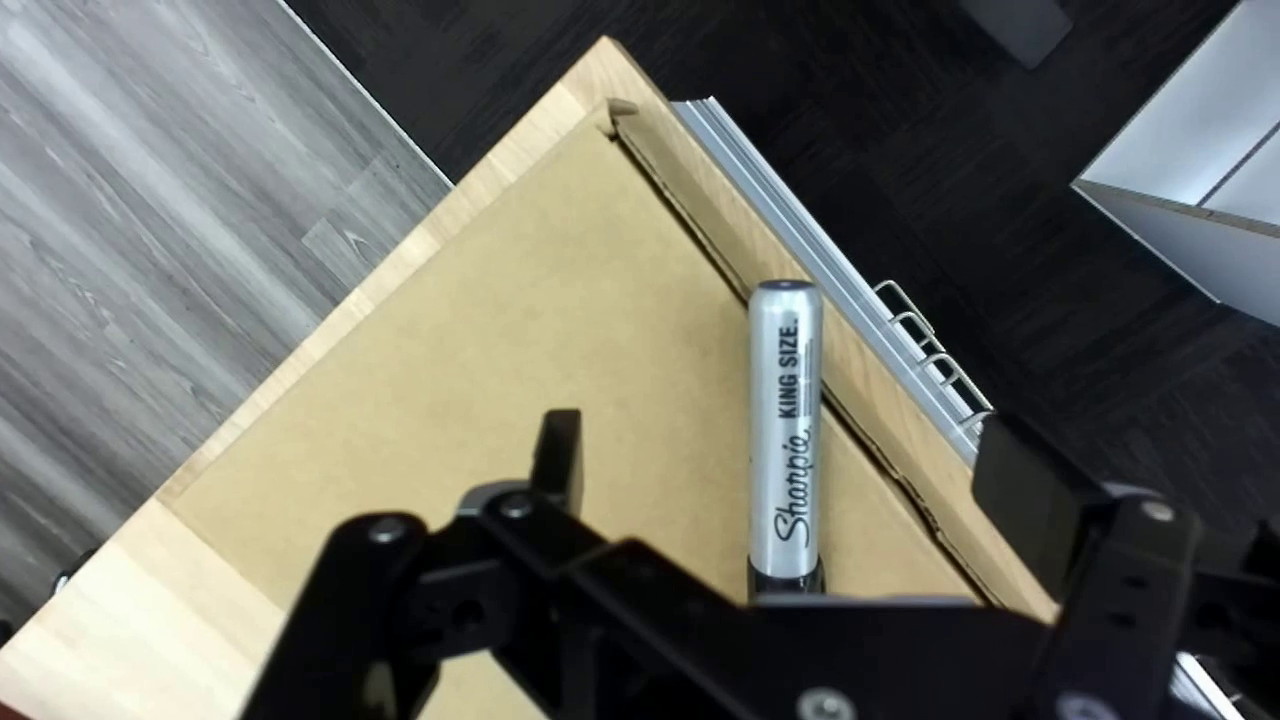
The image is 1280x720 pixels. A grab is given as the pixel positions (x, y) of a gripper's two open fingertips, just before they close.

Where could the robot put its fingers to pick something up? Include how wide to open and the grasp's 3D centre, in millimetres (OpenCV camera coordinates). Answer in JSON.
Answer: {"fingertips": [[713, 440], [852, 439]], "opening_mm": 43, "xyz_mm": [44, 25, 231]}

